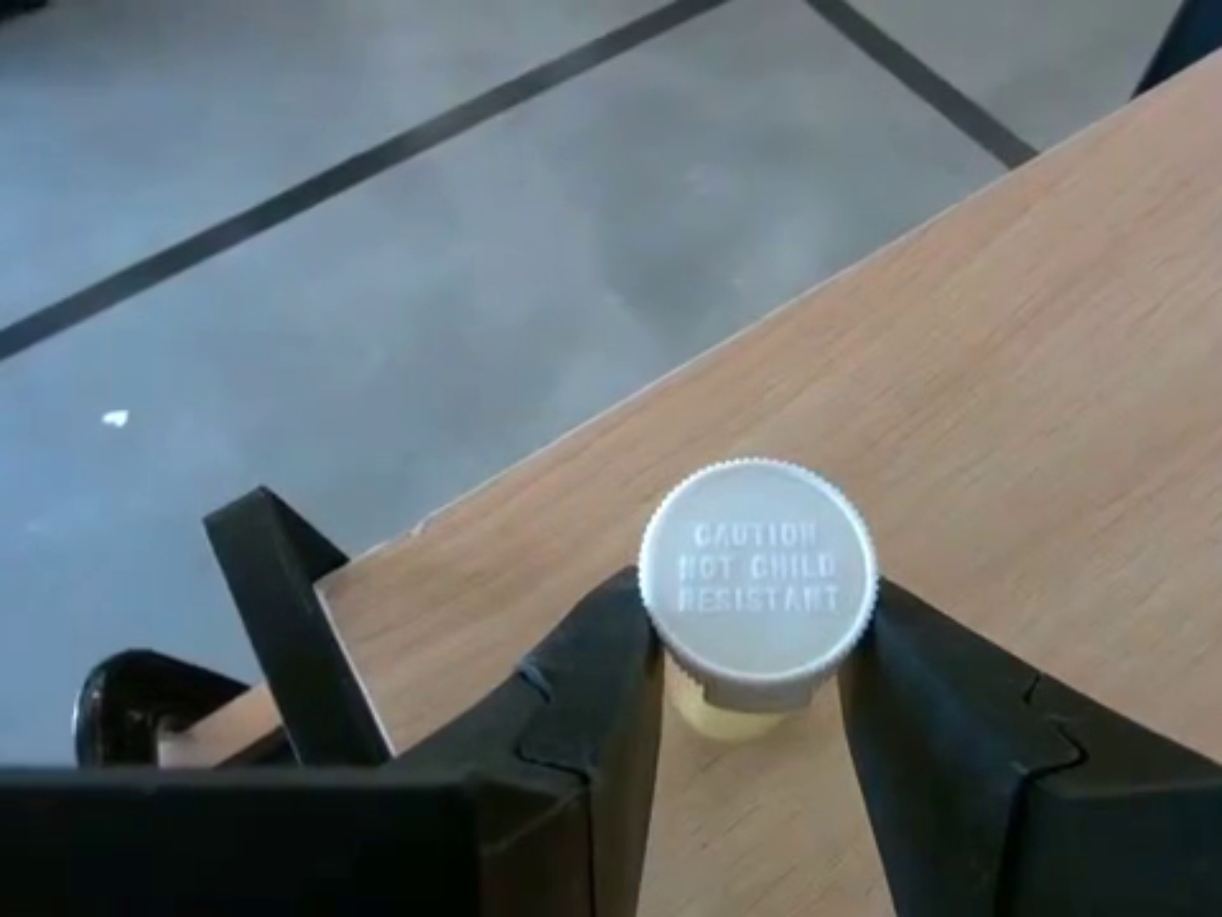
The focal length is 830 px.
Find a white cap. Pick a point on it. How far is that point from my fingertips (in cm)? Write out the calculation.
Where the fingertips would meet: pixel (764, 609), depth ~ 11.0 cm
White cap: pixel (757, 574), depth ~ 9.3 cm
Ahead = object depth - fingertip depth = 9.3 - 11.0 = -1.7 cm
Right of the fingertips ~ -0.2 cm
Down from the fingertips ~ -0.7 cm
Distance = sqrt(ahead**2 + right**2 + down**2) = sqrt((-1.7)**2 + (-0.2)**2 + (-0.7)**2) = 1.8 cm
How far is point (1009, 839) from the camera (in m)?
0.061
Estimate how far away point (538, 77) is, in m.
1.657
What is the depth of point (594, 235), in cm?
146.1
